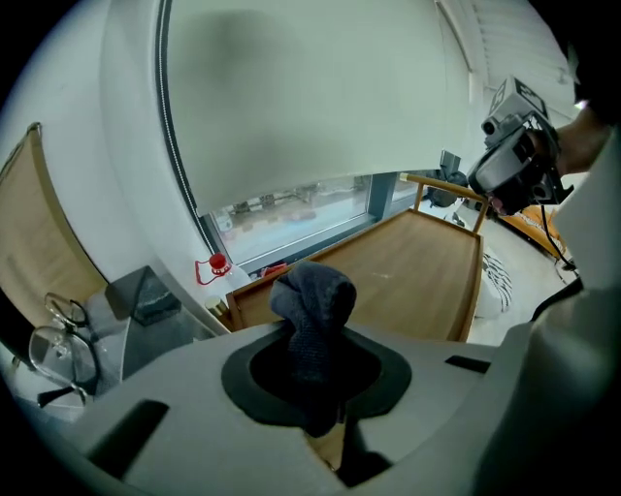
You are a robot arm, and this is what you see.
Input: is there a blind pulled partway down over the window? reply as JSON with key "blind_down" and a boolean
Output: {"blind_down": true}
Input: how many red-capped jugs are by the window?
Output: There is one red-capped jug by the window.
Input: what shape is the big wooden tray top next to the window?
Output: It's roughly rectangular.
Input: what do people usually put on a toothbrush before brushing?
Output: toothpaste
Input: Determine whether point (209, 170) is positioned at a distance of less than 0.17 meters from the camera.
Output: no
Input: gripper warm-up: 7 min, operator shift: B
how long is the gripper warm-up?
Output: The gripper warm-up is 7 min.
